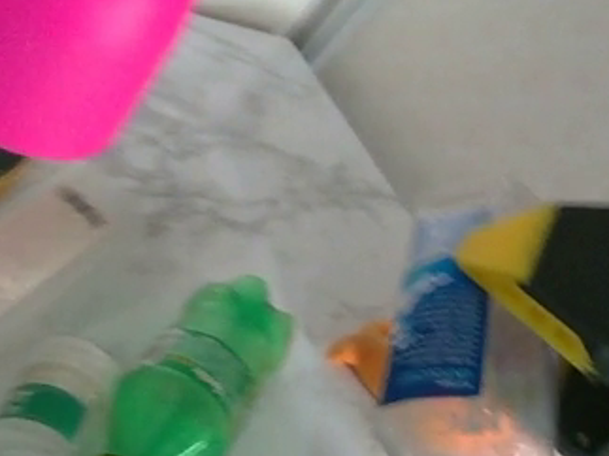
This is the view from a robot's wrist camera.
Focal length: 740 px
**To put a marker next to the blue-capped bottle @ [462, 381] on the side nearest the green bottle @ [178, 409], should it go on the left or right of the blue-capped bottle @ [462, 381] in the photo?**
left

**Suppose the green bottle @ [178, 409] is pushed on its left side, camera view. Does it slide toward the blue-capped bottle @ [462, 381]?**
yes

